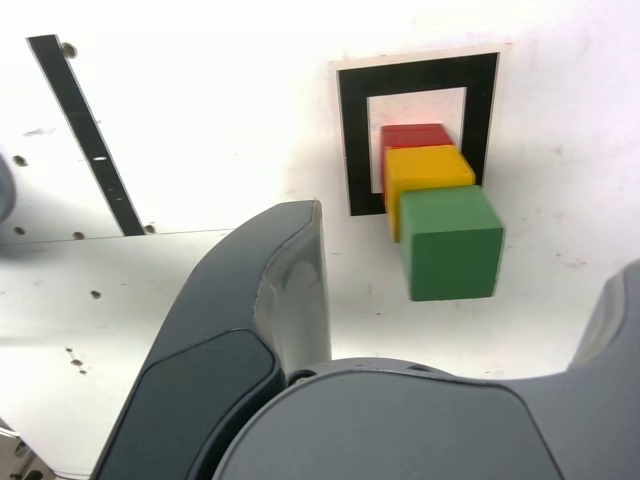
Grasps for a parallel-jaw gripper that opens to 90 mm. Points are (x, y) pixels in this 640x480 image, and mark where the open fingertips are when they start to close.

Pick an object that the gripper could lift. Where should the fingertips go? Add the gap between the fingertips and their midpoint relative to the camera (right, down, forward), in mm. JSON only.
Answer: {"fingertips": [[378, 229], [505, 220]], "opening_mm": 63, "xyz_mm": [63, -8, 198]}

